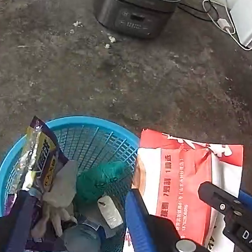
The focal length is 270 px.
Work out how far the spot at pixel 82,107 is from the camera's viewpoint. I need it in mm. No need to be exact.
677 millimetres

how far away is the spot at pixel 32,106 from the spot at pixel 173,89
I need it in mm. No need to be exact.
425 millimetres

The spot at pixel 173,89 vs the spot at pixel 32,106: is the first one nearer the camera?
no

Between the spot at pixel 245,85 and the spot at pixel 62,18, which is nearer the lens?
the spot at pixel 62,18

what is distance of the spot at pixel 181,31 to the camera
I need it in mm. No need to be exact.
972 millimetres

